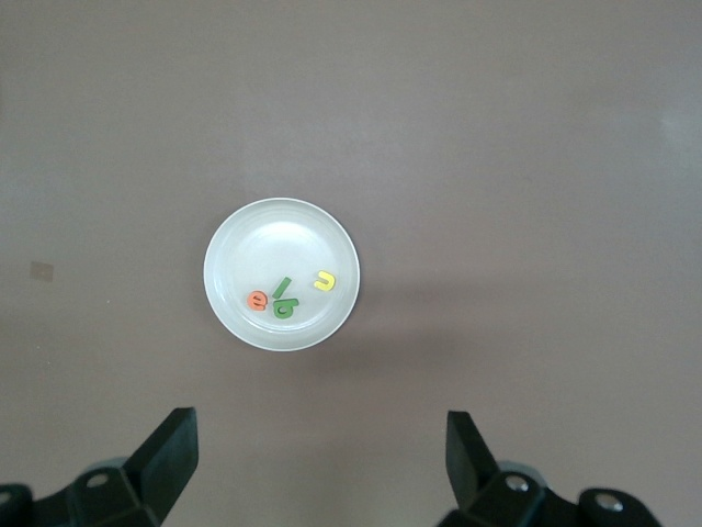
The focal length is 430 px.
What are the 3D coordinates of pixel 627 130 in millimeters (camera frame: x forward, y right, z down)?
(544, 355, -175)

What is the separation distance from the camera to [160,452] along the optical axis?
121 mm

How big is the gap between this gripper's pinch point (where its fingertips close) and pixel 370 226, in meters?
0.41

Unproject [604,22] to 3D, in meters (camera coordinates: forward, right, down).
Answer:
(0.527, 0.315, -0.304)

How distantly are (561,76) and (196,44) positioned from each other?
1.516 feet

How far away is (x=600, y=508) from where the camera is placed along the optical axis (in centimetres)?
9.4

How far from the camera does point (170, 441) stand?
127 millimetres

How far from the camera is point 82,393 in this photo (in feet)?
1.92

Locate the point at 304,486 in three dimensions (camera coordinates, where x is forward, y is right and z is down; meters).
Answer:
(0.605, -0.071, 0.318)

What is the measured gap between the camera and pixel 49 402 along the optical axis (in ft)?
1.93

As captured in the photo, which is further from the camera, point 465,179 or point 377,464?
point 377,464

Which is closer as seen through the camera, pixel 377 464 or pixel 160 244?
pixel 160 244

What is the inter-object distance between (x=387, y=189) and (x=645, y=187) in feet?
1.12

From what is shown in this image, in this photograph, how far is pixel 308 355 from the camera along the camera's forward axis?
0.58 metres

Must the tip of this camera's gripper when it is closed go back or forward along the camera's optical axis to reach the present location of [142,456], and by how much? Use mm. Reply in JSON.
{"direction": "back", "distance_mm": 47}

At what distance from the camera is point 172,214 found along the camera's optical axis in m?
0.56

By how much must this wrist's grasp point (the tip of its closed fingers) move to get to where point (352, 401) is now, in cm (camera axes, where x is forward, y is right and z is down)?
(42.5, 0.9, 12.9)

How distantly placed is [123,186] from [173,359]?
241 millimetres

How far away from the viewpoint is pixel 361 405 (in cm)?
59.0

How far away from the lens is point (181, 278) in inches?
22.30

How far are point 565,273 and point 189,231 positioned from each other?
1.656ft

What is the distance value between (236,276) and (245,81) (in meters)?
0.25

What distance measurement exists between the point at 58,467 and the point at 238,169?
1.626ft

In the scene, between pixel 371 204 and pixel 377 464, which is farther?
pixel 377 464

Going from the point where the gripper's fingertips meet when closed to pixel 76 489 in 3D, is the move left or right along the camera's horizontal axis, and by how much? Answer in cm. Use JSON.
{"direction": "left", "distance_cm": 5.7}
